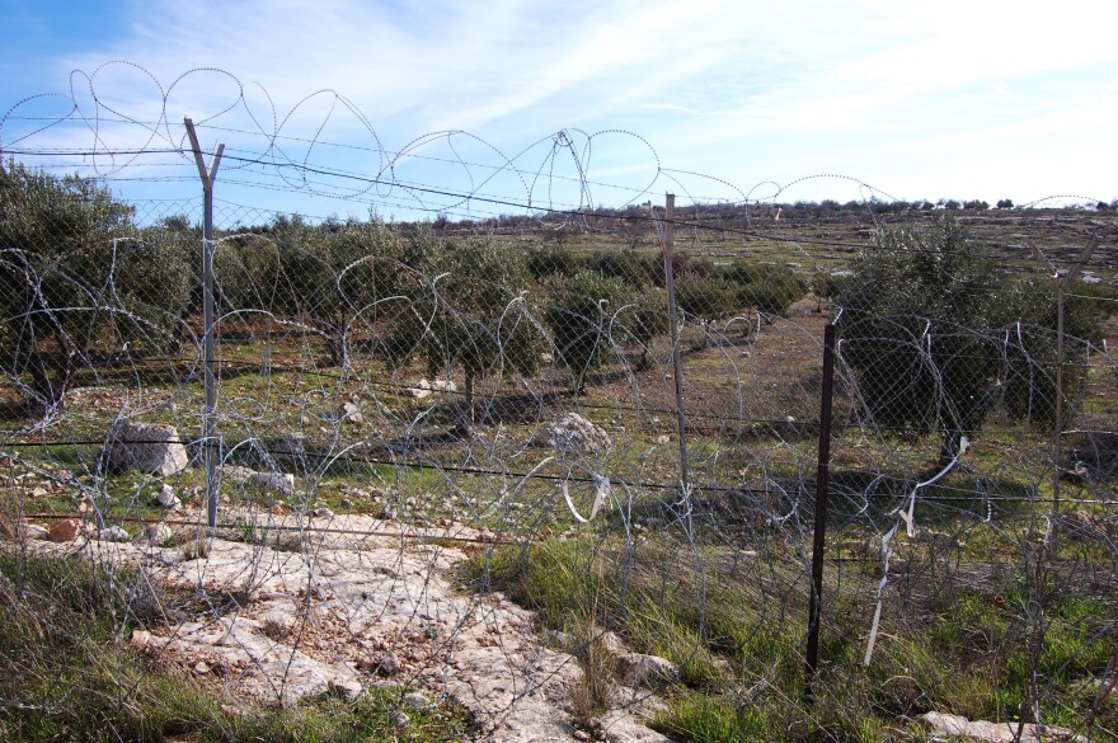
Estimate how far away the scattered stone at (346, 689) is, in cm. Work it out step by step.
Edge pixels: (327, 683), (364, 689)
Actual span ≈ 15.6 cm
Apparent span = sqrt((364 - 327)^2 + (689 - 683)^2) = 37 px
Focal length ≈ 820 px
Distance from the camera = focal length * actual span / apparent span = 820 * 15.6 / 37 = 345.7 cm
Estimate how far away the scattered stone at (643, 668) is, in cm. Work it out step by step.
Edge pixels: (616, 665), (679, 674)
Actual span ≈ 28.4 cm
Apparent span = sqrt((679 - 616)^2 + (674 - 665)^2) = 64 px
Distance from the camera = focal length * actual span / apparent span = 820 * 28.4 / 64 = 363.9 cm
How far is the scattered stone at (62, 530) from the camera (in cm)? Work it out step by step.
Edge pixels: (47, 531), (81, 528)
Actual span ≈ 21.0 cm
Apparent span = sqrt((81 - 47)^2 + (531 - 528)^2) = 34 px
Distance from the camera = focal length * actual span / apparent span = 820 * 21.0 / 34 = 506.5 cm
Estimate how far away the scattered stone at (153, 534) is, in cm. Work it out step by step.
Edge pixels: (141, 544), (167, 524)
Actual span ≈ 20.1 cm
Apparent span = sqrt((167 - 141)^2 + (544 - 524)^2) = 33 px
Distance from the camera = focal length * actual span / apparent span = 820 * 20.1 / 33 = 499.5 cm
